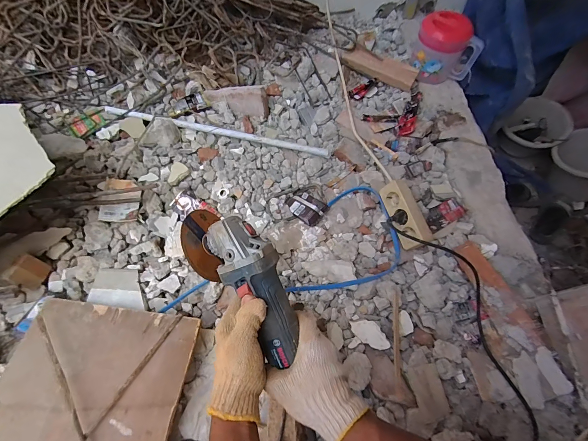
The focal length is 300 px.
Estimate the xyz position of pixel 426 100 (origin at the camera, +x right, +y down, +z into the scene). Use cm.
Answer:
(41.8, -38.0, 94.3)

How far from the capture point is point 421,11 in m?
1.16

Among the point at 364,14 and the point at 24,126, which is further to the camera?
the point at 364,14

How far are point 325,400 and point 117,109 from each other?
88.8 centimetres

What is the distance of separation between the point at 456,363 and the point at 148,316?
1.924ft

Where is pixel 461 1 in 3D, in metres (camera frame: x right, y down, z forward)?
(0.640, -0.836, 1.142)

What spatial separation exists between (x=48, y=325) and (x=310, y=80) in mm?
924

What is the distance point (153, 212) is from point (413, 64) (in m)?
0.91

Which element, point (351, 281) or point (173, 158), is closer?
point (351, 281)

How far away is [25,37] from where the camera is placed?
0.85m

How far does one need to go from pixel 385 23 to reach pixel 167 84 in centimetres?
84.5

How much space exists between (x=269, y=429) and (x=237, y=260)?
0.982ft

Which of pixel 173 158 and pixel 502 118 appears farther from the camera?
pixel 502 118

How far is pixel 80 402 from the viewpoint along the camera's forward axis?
488 mm

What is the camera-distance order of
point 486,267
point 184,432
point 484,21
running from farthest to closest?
point 484,21, point 486,267, point 184,432

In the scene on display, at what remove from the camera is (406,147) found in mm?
847

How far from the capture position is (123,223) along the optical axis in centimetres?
68.0

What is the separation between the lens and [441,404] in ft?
1.76

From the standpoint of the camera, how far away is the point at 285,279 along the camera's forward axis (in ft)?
2.09

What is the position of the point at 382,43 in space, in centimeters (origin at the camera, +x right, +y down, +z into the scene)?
(31.6, -62.7, 105.9)

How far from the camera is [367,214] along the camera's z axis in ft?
2.44

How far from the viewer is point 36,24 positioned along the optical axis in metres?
0.86

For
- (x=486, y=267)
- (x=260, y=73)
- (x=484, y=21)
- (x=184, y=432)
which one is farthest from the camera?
(x=484, y=21)
